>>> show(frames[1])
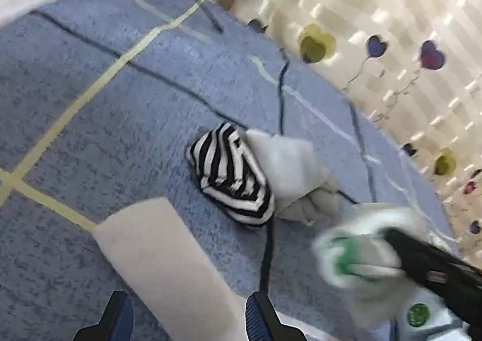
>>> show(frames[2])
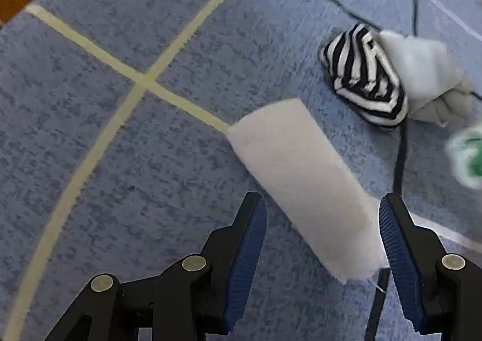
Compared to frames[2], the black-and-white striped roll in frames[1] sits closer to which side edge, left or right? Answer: left
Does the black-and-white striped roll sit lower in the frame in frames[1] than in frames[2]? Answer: yes
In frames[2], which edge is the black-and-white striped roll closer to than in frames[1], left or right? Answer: right
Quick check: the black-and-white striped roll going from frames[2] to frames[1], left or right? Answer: left
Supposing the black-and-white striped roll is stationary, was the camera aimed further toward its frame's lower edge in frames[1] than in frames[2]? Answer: no
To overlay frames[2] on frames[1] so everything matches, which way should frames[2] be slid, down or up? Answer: down
